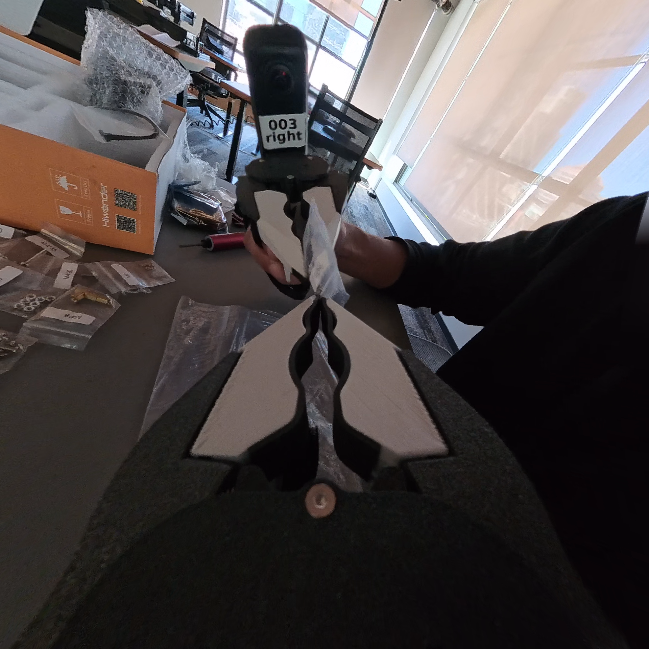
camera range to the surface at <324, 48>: 175.9 in
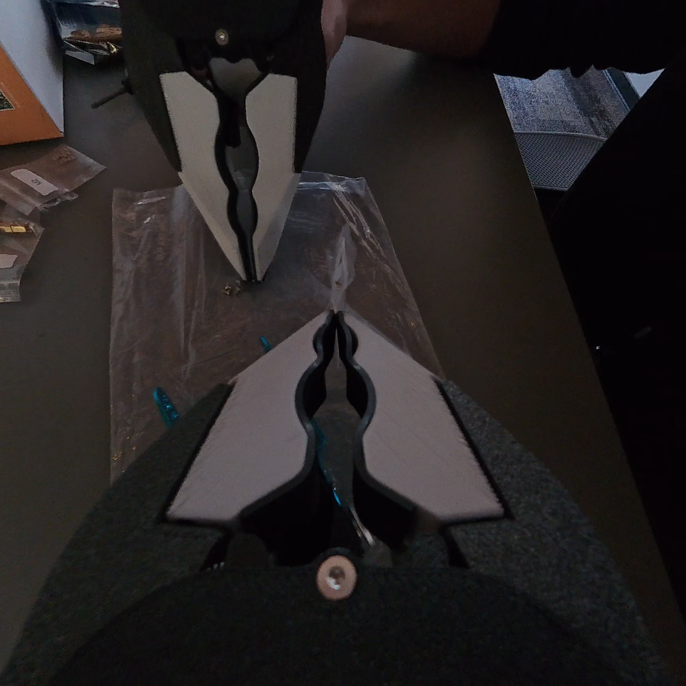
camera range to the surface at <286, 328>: 8.1 in
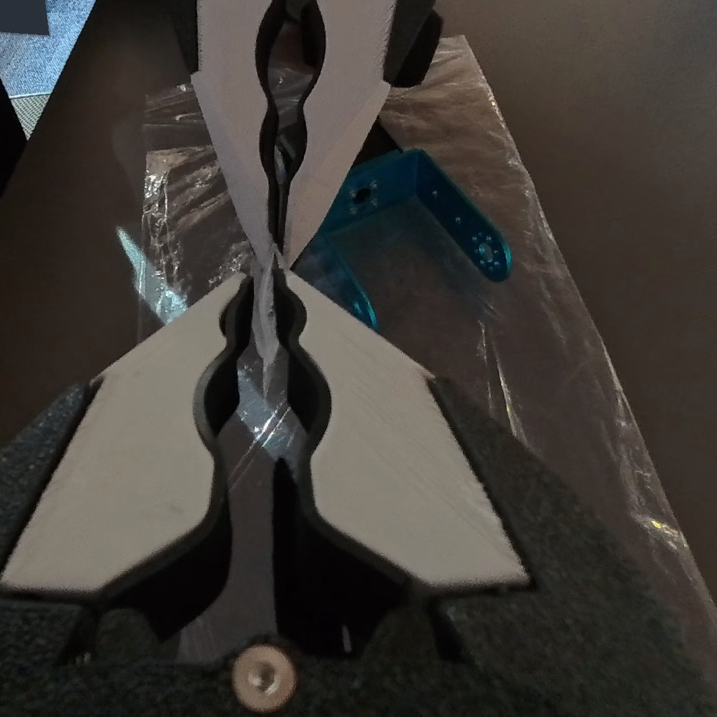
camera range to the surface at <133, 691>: 1.9 in
